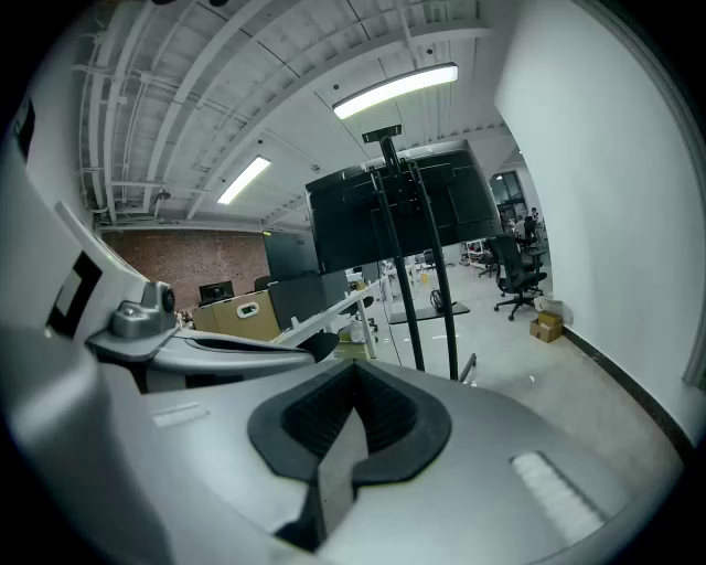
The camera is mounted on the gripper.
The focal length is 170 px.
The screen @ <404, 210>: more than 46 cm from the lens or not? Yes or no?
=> Yes.
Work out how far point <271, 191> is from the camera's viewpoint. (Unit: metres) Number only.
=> 2.588
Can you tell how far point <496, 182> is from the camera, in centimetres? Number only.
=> 288.1
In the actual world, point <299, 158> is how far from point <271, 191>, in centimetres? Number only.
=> 91.2
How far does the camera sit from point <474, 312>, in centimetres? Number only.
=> 197.5
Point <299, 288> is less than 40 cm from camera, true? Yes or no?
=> No.
